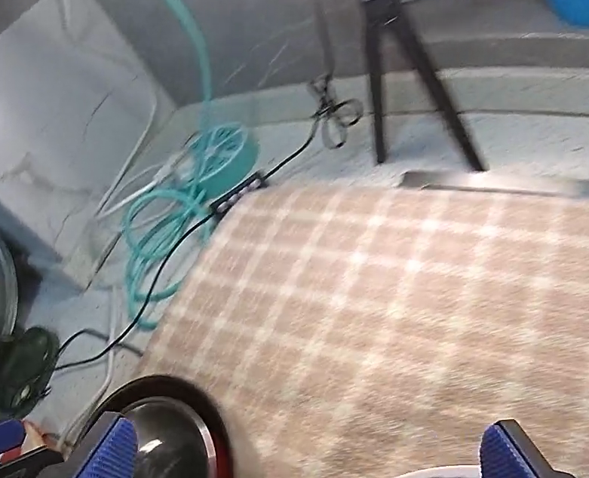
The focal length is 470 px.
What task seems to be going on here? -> A two-fingered gripper seems to be moving over a checked cloth near a dark round container, perhaps to pick something up.
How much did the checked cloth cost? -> I can't tell the cloth's price from a photo.
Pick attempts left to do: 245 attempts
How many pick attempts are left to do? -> 245 attempts
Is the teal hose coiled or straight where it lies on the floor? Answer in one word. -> Coiled
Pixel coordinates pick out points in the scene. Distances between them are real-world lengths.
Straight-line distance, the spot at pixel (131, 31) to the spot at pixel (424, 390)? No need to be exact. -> A string stretched from the spot at pixel (131, 31) to the spot at pixel (424, 390) would measure 23 inches.
